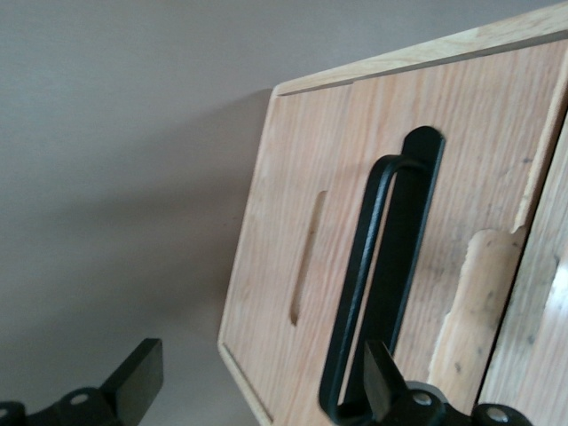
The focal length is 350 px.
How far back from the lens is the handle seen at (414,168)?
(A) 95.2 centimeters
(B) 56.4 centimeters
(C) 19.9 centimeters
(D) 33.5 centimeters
(C) 19.9 centimeters
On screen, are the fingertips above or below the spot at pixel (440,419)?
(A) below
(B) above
(B) above
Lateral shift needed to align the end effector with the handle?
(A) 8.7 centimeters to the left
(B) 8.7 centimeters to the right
(B) 8.7 centimeters to the right
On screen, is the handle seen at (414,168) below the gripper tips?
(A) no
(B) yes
(A) no
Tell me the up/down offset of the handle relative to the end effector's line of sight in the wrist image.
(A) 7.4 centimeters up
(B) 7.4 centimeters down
(A) 7.4 centimeters up
